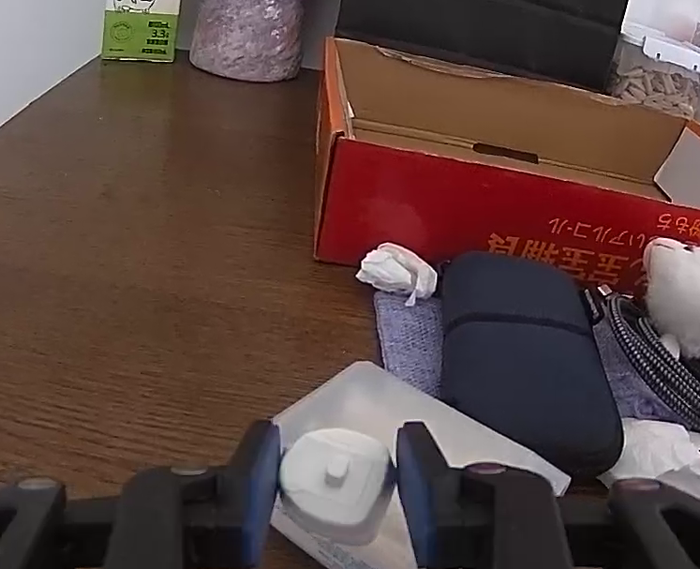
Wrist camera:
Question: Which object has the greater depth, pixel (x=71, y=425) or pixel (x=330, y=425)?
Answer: Pixel (x=71, y=425).

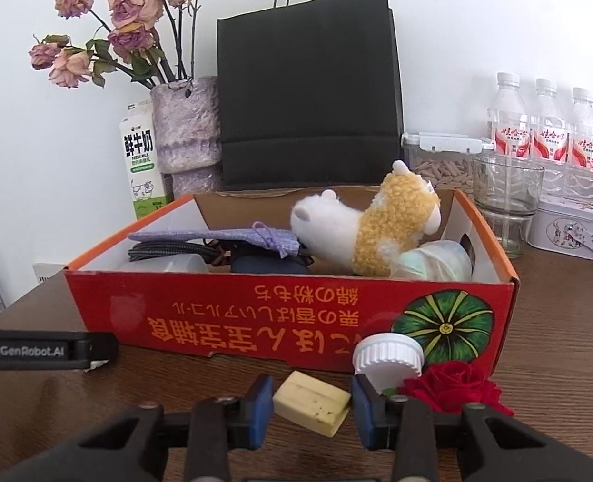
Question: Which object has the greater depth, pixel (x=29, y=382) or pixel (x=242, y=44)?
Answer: Pixel (x=242, y=44).

